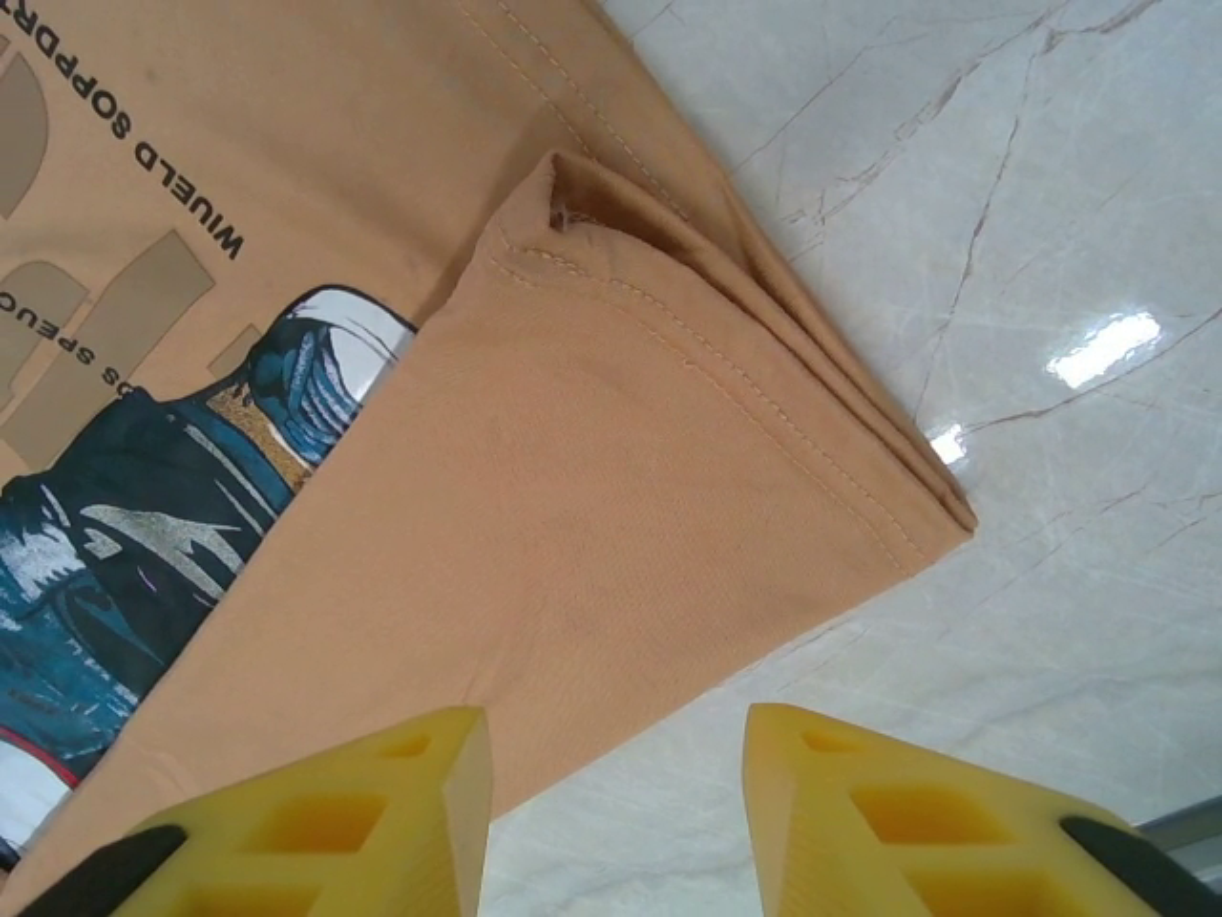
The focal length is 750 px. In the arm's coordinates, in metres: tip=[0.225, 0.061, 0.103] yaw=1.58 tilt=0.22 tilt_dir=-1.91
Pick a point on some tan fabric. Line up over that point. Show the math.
Tan fabric: at (625, 469)
Where the gripper would land: (692, 459)
Error right in the image ≈ -0.017 m
Error up in the image ≈ -0.004 m
Image right, in the arm's axes = (cos(yaw), sin(yaw)) = (cos(1.58), sin(1.58)) = (-0.009, 1.000)
Image up, in the arm's axes = (-sin(yaw), cos(yaw)) = (-1.000, -0.009)
Move = error right × image right + error up × image up = -0.017 × (-0.009, 1.000) + (-0.004) × (-1.000, -0.009) = (0.004, -0.017) m
New position = tip + move = (0.225, 0.061) + (0.004, -0.017) = (0.229, 0.044) m
Distance to move = √(0.004² + (-0.017)²) = 0.017 m
Lined up already (within 0.02 m)? 0.017 < 0.02, so yes
